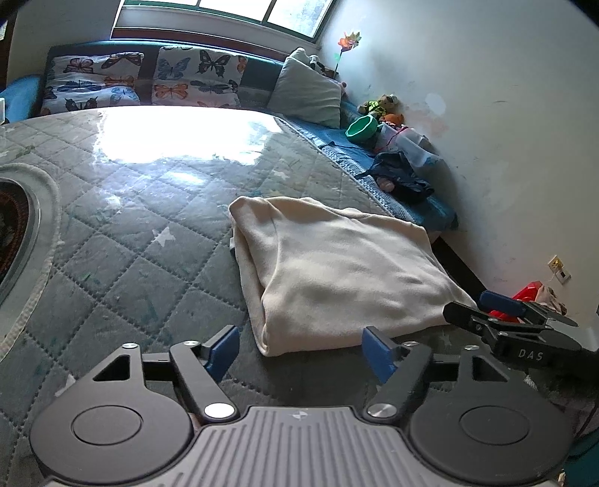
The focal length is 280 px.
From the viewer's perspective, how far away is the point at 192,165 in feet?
1.075

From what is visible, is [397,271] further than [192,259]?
Yes

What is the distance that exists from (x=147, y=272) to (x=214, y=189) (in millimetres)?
148

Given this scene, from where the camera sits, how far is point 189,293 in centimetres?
19.8

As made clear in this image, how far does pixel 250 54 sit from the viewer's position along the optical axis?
5.322ft

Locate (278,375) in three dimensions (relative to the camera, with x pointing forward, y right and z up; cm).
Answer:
(17.9, -1.5, -7.7)

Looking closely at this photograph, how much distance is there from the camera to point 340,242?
276 millimetres

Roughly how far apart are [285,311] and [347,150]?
5.474ft

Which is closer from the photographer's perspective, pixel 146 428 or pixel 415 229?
pixel 146 428

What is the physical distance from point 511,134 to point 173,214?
196.6 cm

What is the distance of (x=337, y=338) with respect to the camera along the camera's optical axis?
199mm

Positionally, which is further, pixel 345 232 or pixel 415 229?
pixel 415 229

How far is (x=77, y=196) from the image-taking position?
0.215 m

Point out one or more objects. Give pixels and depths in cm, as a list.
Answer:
- quilted grey table cover (124, 240): 20.4 cm
- cream garment (337, 270): 24.5 cm

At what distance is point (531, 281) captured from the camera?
1343 millimetres

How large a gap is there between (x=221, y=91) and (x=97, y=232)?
171.6cm

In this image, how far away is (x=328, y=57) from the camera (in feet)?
7.458

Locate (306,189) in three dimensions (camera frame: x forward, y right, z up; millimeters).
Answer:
(386, 9, 105)
